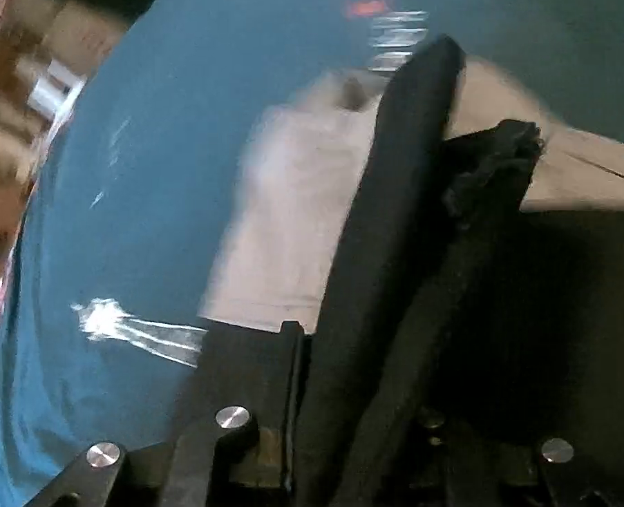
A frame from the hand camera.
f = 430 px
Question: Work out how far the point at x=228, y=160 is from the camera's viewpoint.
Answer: 0.332 m

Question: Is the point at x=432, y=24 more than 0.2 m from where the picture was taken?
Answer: yes

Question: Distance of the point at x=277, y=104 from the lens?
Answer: 0.325 m

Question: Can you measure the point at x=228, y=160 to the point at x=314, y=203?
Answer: 0.114 m

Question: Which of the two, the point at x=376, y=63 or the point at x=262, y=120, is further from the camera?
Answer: the point at x=262, y=120

